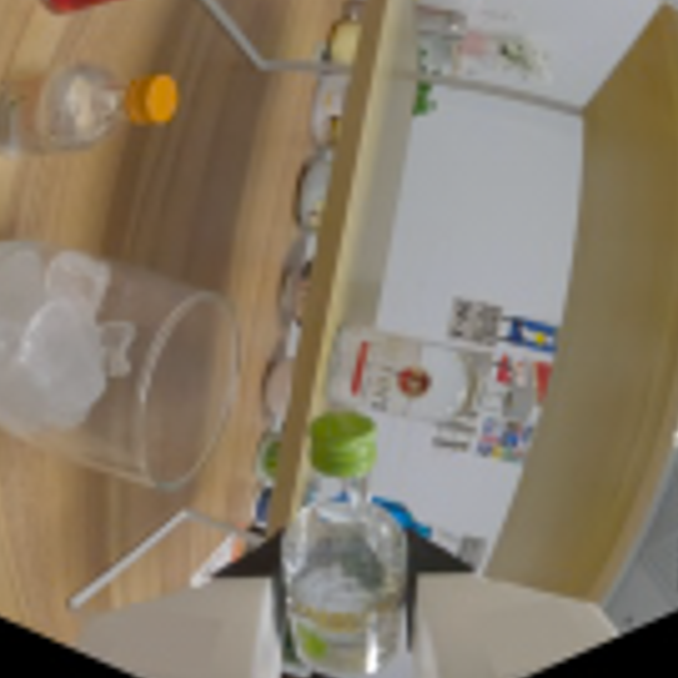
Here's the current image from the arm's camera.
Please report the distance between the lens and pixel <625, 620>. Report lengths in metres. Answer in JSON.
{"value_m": 1.67}
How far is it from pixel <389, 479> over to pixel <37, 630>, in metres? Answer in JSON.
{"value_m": 1.99}
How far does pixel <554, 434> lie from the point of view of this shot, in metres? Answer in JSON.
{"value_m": 0.30}
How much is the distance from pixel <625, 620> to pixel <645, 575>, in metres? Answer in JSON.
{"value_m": 0.30}
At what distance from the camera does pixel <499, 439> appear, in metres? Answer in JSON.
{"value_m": 1.96}
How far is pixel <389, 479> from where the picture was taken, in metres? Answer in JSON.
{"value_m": 2.07}
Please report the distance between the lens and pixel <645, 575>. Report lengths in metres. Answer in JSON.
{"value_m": 1.70}
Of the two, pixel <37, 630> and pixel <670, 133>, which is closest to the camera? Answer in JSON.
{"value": "pixel <670, 133>"}
